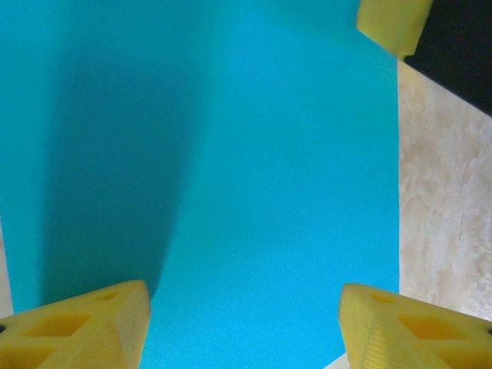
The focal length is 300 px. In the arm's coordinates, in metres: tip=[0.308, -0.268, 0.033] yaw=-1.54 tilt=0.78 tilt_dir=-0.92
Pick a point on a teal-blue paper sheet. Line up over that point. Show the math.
Teal-blue paper sheet: pixel (198, 147)
Spot straight below the gripper: (209, 280)
Offset right in the image ~ -0.005 m
Offset up in the image ~ 0.047 m
Image right, in the arm's axes = (cos(yaw), sin(yaw)) = (cos(-1.54), sin(-1.54)) = (0.031, -1.000)
Image up, in the arm's axes = (-sin(yaw), cos(yaw)) = (1.000, 0.031)
Move = offset right * image right + offset up * image up = -0.005 * (0.031, -1.000) + 0.047 * (1.000, 0.031) = (0.047, 0.006) m
Goal = tip + move = (0.308, -0.268) + (0.047, 0.006) = (0.355, -0.262) m
Distance to move = sqrt(0.047**2 + 0.006**2) = 0.047 m
Already lined up (within 0.02 m)? 0.047 >= 0.02, so no
